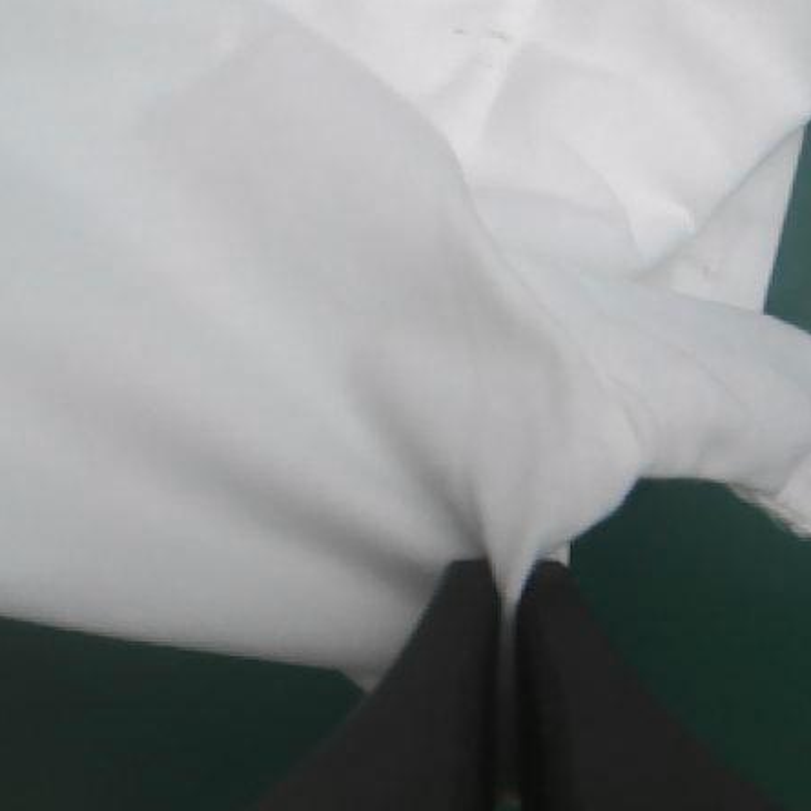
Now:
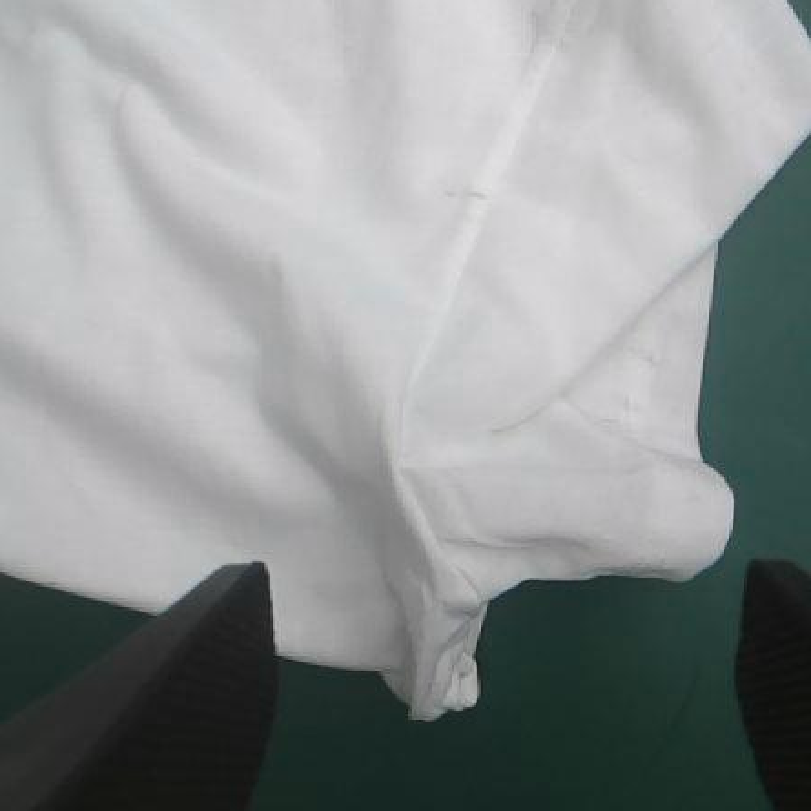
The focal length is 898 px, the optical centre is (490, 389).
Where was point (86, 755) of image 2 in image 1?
on the gripper
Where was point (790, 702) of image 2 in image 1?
on the gripper
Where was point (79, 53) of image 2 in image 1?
out of view
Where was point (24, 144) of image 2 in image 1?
out of view
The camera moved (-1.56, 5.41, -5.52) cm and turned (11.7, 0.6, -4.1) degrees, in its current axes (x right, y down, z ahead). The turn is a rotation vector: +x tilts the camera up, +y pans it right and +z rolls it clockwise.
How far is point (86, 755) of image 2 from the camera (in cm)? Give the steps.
Match in image 1: it moves with the camera, so can't triangulate
Depth ≈ 7.5 cm
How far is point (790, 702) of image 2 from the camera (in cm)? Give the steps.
Match in image 1: it moves with the camera, so can't triangulate
Depth ≈ 10.4 cm
